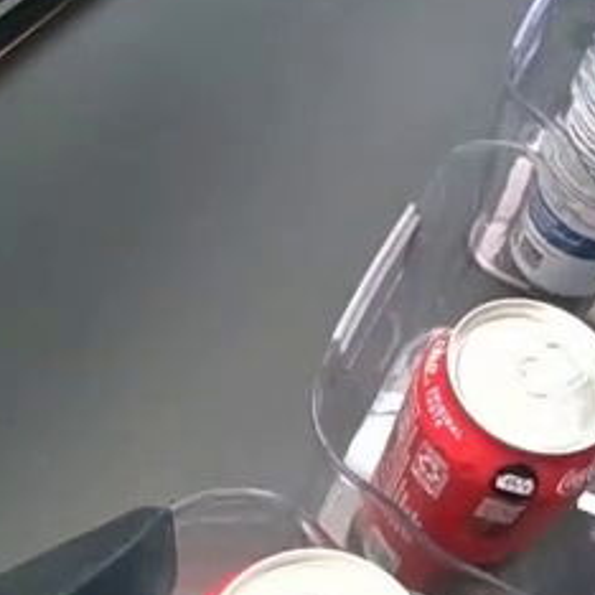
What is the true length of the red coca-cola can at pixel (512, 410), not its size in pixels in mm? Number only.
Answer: 84
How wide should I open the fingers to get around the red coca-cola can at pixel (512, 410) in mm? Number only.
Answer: 60
